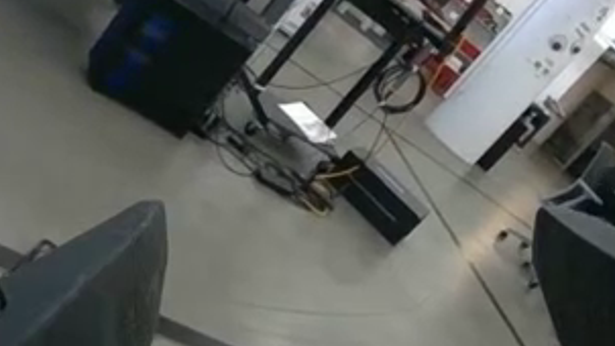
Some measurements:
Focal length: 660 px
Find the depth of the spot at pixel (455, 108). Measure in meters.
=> 4.28
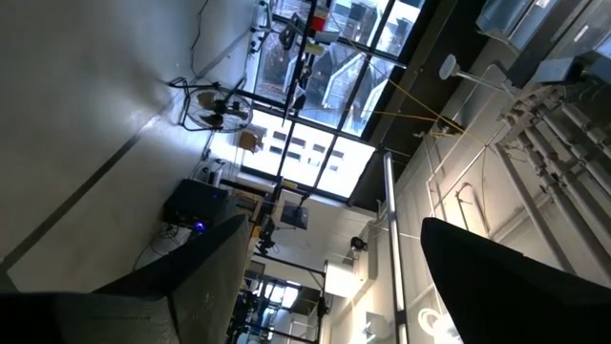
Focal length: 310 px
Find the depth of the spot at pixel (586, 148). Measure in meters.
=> 2.09
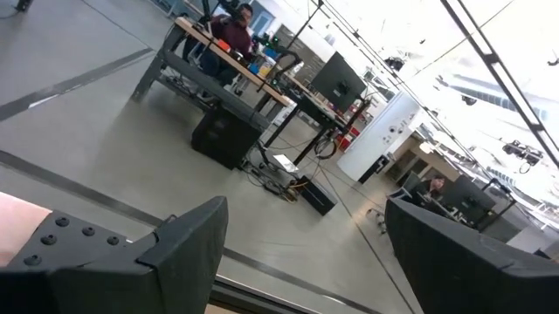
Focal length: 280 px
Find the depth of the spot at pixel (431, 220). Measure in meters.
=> 0.08
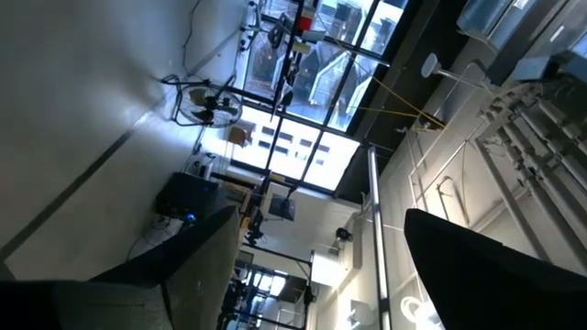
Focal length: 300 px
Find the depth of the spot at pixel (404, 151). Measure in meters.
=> 4.57
